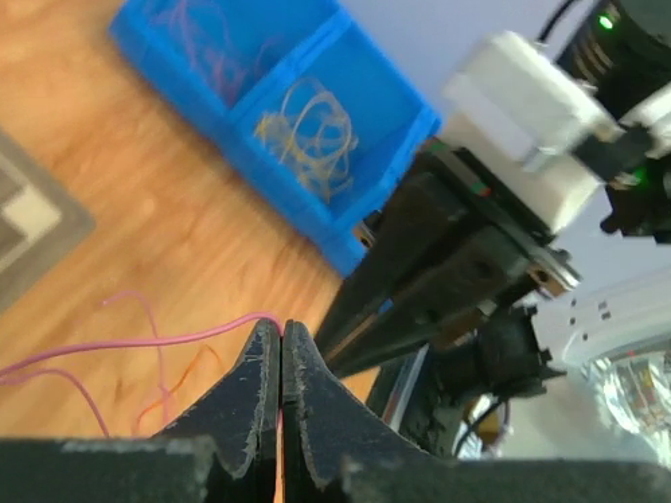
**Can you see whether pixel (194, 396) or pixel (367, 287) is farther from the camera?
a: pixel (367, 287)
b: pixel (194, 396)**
b: pixel (194, 396)

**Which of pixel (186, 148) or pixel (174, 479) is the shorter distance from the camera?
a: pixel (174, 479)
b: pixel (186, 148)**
a: pixel (174, 479)

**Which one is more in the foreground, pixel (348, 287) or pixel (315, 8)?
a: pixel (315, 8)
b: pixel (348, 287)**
b: pixel (348, 287)

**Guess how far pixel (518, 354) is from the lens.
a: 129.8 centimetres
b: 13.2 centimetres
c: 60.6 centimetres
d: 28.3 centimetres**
c: 60.6 centimetres

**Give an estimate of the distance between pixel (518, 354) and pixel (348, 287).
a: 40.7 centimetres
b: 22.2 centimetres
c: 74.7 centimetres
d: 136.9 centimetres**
a: 40.7 centimetres

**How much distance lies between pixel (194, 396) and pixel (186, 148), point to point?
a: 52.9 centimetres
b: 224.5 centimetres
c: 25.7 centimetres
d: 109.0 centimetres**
c: 25.7 centimetres

